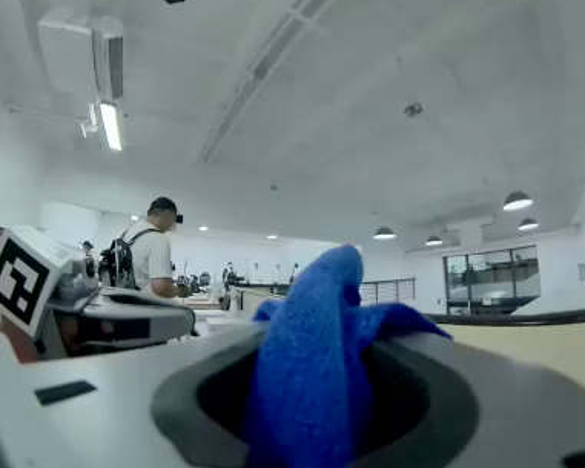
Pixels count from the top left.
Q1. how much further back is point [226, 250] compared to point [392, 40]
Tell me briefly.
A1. Just about 3.58 m.

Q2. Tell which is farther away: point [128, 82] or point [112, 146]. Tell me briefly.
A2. Probably point [112, 146].

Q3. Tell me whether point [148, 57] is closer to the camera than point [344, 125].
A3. Yes

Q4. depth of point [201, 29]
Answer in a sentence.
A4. Point [201, 29] sits about 1.76 m away.

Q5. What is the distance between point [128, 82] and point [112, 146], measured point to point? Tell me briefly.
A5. About 1.02 m, straight-line.

